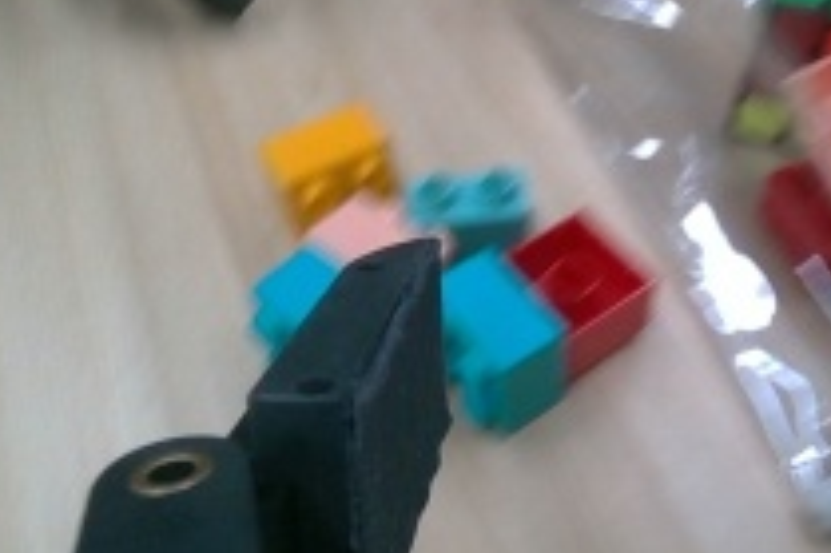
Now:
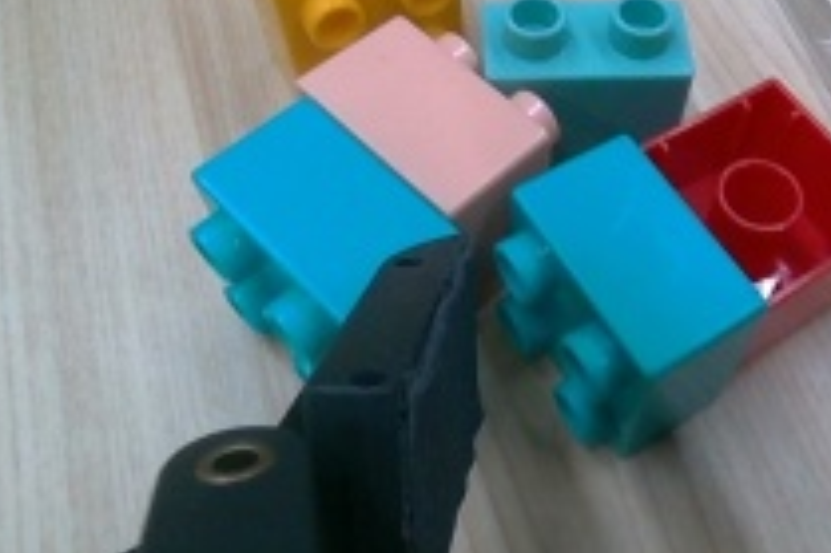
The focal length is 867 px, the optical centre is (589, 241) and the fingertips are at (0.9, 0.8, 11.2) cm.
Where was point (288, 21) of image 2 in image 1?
[294, 200]
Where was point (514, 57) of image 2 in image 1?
[427, 210]
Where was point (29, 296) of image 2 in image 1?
[144, 379]
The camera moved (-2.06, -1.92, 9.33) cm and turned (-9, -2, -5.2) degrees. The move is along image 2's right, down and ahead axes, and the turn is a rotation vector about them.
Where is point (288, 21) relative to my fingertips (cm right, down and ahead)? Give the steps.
Same point in image 1: (294, 200)
Lens distortion: small
Corrected for the turn = (294, 200) rotated by (9, 2, 5.2) degrees = (332, 37)
Parallax in x = 332 - 288 = 44 px
Pixels from centre = 332 - 589 = -257 px
Depth = (focal length × move right - pixels from centre × move ahead) / parallax = (867 × (-2.06) - (-257) × 9.33) / 44 = (-1786.02 - (-2397.81)) / 44 = 611.79 / 44 = 13.9 cm
Right of the camera = (x - centre x) × depth / focal length = (288 - 589) × 13.9 / 867 = -4.8 cm
Down from the camera = (y - centre y) × depth / focal length = (21 - 241) × 13.9 / 867 = -3.5 cm
From the fingertips = (right, down, depth) - fingertips = (-4.8, -3.5, 13.9) - (0.9, 0.8, 11.2) = (-5.7, -4.3, 2.7) cm
Would the fingertips close on that exact spot? no
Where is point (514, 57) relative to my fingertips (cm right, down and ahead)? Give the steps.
Same point in image 1: (427, 210)
Lens distortion: small
Corrected for the turn = (427, 210) rotated by (9, 2, 5.2) degrees = (465, 59)
Parallax in x = 465 - 514 = -49 px
Pixels from centre = 465 - 589 = -124 px
Depth = (focal length × move right - pixels from centre × move ahead) / parallax = (867 × (-2.06) - (-124) × 9.33) / (-49) = (-1786.02 - (-1156.92)) / (-49) = -629.1 / (-49) = 12.8 cm
Right of the camera = (x - centre x) × depth / focal length = (514 - 589) × 12.8 / 867 = -1.1 cm
Down from the camera = (y - centre y) × depth / focal length = (57 - 241) × 12.8 / 867 = -2.7 cm
From the fingertips = (right, down, depth) - fingertips = (-1.1, -2.7, 12.8) - (0.9, 0.8, 11.2) = (-2.0, -3.5, 1.6) cm
Would the fingertips close on that exact spot? no
